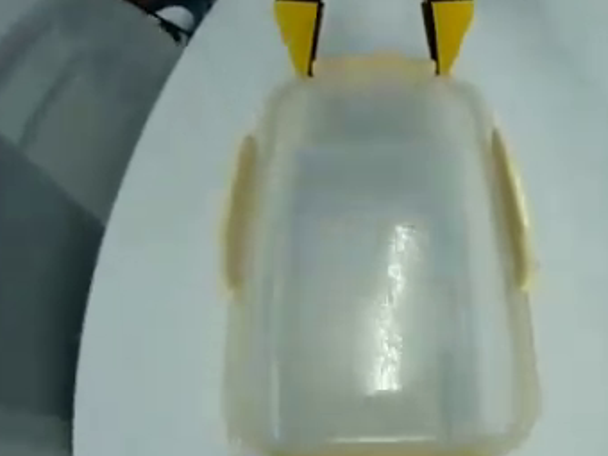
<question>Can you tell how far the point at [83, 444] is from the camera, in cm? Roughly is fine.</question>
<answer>21</answer>
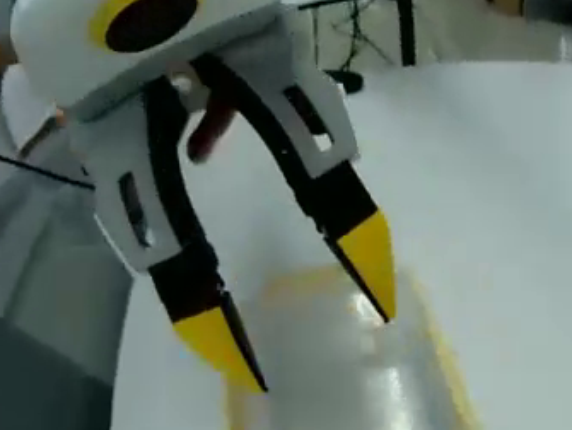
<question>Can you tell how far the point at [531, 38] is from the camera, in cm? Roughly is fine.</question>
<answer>282</answer>
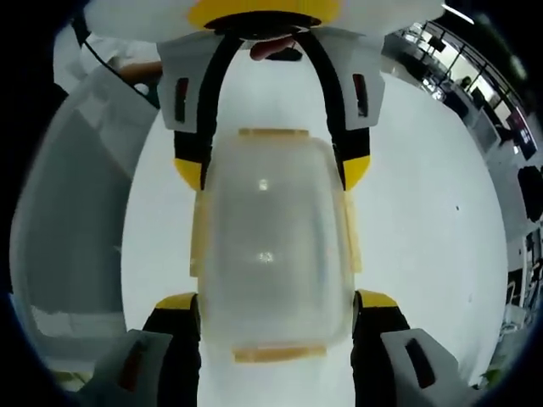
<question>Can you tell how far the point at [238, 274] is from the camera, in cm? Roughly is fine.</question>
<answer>15</answer>
